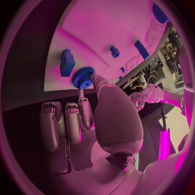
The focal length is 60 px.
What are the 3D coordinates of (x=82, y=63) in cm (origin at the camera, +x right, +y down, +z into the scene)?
(-2.7, -5.2, 9.7)

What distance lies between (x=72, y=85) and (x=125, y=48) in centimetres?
15.5

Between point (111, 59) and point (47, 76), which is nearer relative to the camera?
point (47, 76)

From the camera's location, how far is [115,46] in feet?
0.257

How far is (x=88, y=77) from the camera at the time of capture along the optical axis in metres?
0.119

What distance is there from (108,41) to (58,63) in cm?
8.2

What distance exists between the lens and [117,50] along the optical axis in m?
0.071

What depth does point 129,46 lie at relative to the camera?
0.090m

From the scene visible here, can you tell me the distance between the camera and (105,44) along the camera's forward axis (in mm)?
68

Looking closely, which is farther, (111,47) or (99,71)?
(99,71)

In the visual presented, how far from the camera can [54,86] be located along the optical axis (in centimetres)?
10.6

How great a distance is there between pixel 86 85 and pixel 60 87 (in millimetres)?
71

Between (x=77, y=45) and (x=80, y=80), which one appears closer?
(x=77, y=45)

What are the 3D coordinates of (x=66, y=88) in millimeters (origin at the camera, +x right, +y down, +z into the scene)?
(-84, -20, 145)

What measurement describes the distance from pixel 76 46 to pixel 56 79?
0.222 feet

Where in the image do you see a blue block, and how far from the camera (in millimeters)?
(66, 62), 50 millimeters

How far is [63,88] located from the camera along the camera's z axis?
0.443 ft

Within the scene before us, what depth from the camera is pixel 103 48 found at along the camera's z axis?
7.2cm
